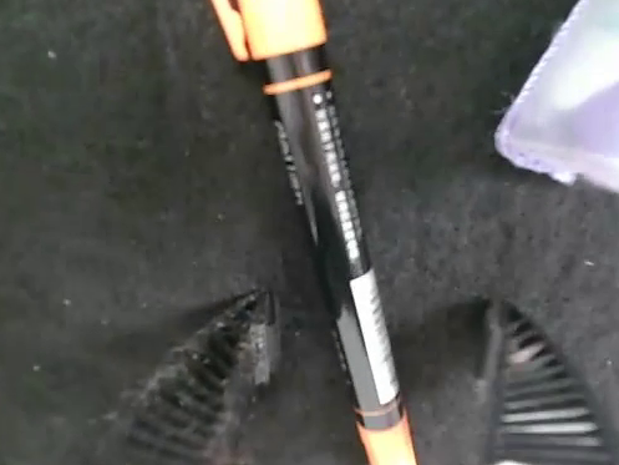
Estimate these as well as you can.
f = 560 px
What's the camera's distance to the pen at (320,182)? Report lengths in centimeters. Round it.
~11 centimeters
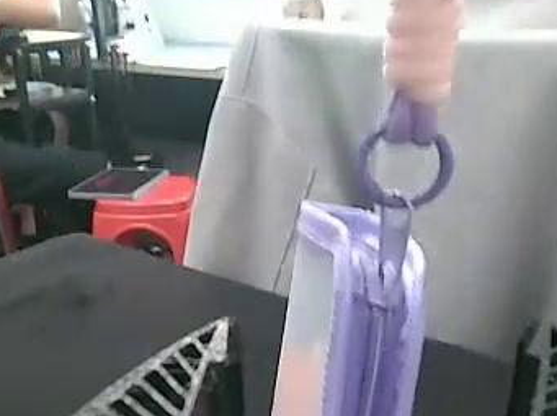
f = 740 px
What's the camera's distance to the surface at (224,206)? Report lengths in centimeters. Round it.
~73 centimeters
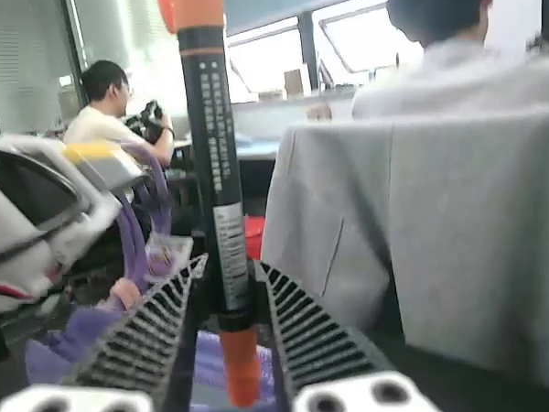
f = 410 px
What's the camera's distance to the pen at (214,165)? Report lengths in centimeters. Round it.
~12 centimeters
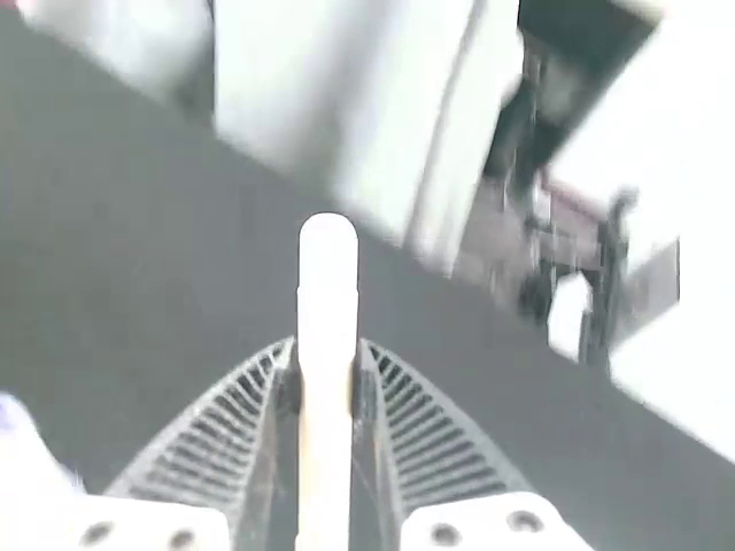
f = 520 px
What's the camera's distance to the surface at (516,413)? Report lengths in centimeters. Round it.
~43 centimeters
